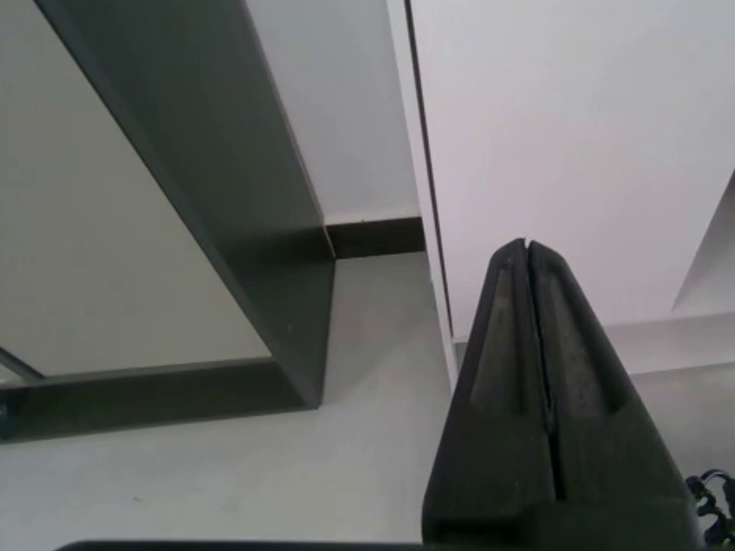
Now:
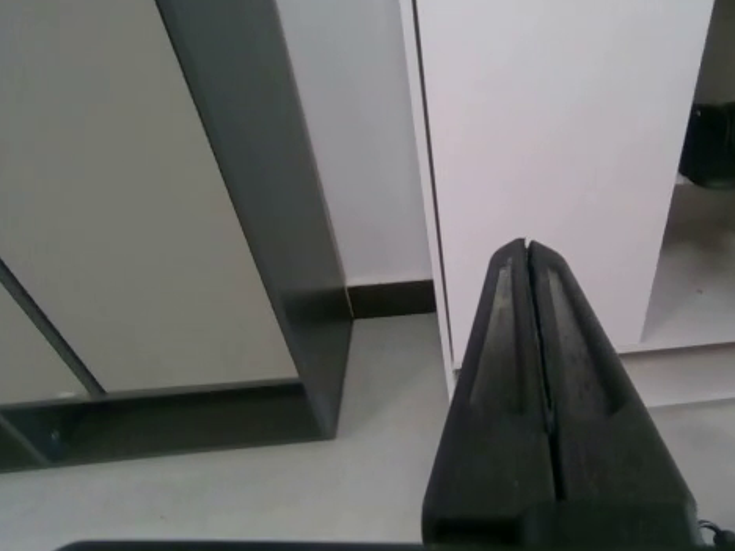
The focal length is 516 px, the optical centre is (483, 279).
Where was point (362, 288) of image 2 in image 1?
[343, 226]
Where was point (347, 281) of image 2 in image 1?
[326, 220]
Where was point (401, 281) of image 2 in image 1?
[388, 219]
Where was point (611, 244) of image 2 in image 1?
[654, 208]
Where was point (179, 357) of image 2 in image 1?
[125, 337]
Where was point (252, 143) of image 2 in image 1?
[174, 75]
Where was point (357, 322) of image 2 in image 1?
[339, 263]
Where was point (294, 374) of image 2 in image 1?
[267, 349]
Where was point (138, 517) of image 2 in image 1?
[110, 497]
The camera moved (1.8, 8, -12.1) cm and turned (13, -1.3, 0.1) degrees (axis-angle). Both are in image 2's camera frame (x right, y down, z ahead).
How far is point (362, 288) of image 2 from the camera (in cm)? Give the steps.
In image 1: (343, 226)
Lens distortion: small
With the camera's turn undone = (343, 226) rotated by (-13, 1.3, -0.1) degrees = (355, 344)
Disparity in y = 344 - 288 = 56 px
Pixels from centre = 344 - 279 = 65 px
Depth = (focal length · move down - pixels from centre · move ahead) / disparity = (516 · 8 - 65 · (-12.1)) / 56 = (4128 - (-786.5)) / 56 = 4914.5 / 56 = 87.8 cm
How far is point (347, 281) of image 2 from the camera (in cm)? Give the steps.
In image 1: (326, 220)
Lens distortion: small
With the camera's turn undone = (326, 220) rotated by (-13, 1.3, -0.1) degrees = (339, 338)
Disparity in y = 338 - 281 = 57 px
Pixels from centre = 338 - 279 = 59 px
Depth = (focal length · move down - pixels from centre · move ahead) / disparity = (516 · 8 - 59 · (-12.1)) / 57 = (4128 - (-713.9)) / 57 = 4841.9 / 57 = 84.9 cm
